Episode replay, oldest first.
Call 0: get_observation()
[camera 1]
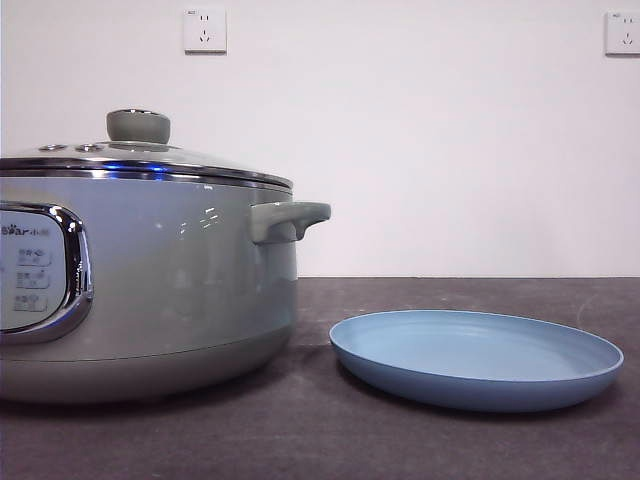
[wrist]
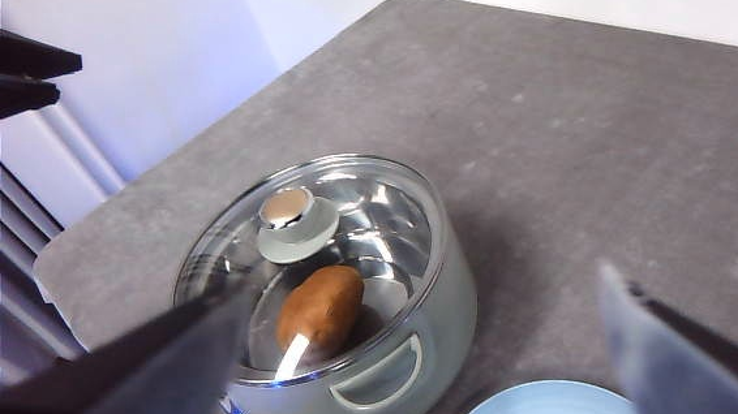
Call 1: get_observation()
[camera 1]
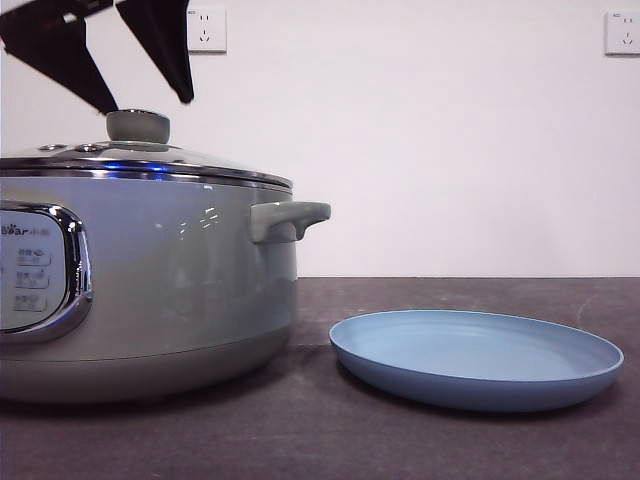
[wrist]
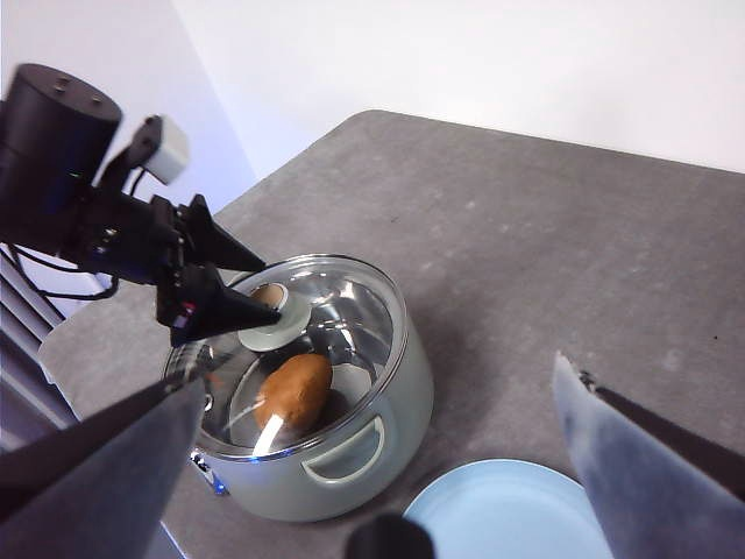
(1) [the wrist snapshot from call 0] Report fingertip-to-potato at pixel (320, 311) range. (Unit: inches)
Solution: 15.0 inches from the fingertips.
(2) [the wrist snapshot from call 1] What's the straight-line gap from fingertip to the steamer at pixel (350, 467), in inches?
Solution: Looks like 13.0 inches.
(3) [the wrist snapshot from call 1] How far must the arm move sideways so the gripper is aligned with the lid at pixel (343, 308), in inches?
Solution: Around 1.6 inches left.
